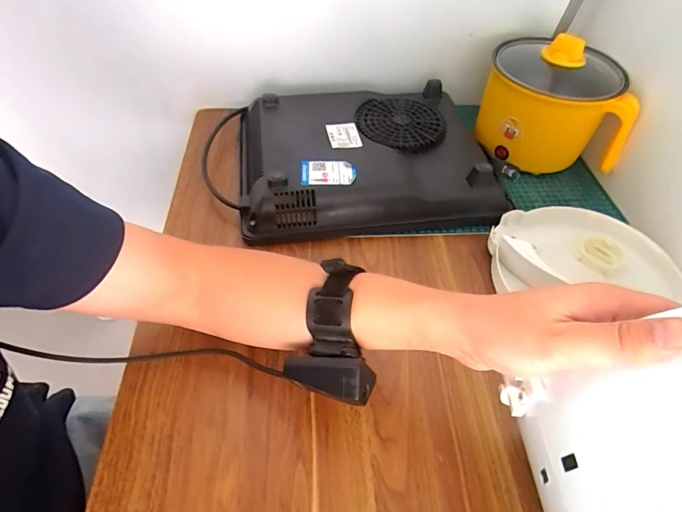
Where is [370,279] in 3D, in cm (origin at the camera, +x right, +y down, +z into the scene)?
(2.3, 1.9, 31.9)

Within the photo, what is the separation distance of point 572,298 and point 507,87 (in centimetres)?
39.5

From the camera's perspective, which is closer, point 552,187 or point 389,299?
point 389,299

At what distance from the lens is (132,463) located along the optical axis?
331 millimetres

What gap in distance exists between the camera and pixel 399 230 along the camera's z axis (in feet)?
1.685

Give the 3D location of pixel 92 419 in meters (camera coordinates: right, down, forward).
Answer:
(-0.260, 0.171, 0.424)

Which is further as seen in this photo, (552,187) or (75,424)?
(552,187)

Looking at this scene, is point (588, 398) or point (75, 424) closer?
point (588, 398)

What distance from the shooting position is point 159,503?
31.5 centimetres

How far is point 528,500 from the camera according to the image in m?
0.331

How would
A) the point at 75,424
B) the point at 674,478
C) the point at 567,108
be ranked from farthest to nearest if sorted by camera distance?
the point at 567,108
the point at 75,424
the point at 674,478

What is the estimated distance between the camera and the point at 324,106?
60.6 cm

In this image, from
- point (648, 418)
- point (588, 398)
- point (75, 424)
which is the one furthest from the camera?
point (75, 424)

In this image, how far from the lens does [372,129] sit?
0.571 m

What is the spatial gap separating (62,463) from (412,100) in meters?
0.605

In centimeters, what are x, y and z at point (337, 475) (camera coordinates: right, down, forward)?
(-0.3, 18.2, 33.5)

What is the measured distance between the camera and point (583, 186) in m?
0.595

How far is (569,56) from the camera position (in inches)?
20.84

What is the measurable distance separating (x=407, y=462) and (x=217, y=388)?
0.183 meters

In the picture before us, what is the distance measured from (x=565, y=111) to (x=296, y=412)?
0.478 meters

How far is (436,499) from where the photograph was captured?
32.7 cm

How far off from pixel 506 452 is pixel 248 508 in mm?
222

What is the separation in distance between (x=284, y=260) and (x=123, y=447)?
206 mm
